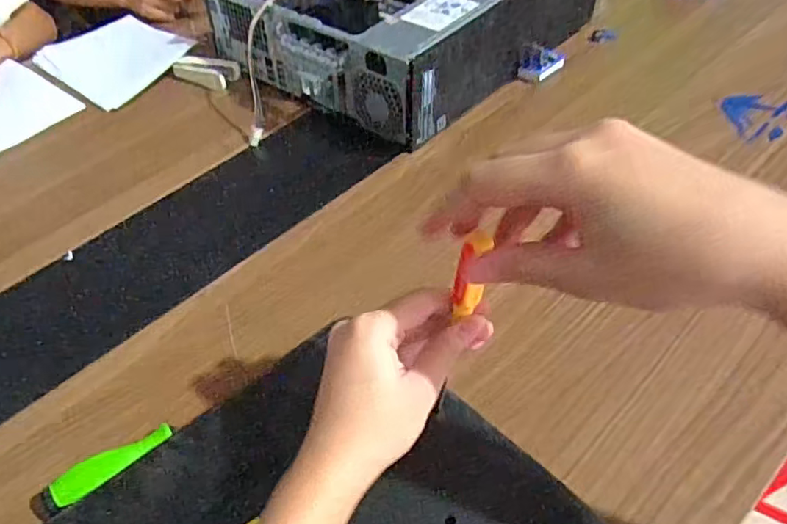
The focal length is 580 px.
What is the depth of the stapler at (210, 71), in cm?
76.0
